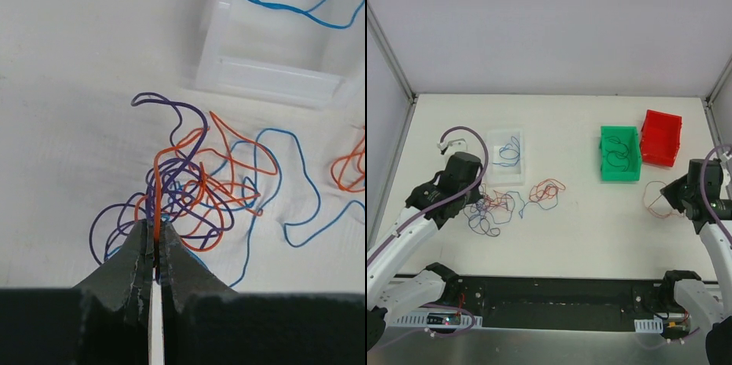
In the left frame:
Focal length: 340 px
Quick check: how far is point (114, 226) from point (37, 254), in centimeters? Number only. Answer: 7.0
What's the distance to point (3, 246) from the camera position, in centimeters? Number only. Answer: 27.7
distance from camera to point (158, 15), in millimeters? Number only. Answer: 278
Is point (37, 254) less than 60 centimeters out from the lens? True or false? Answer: True
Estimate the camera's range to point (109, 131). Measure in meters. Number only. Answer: 0.280
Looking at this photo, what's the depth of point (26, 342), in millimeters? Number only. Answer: 30
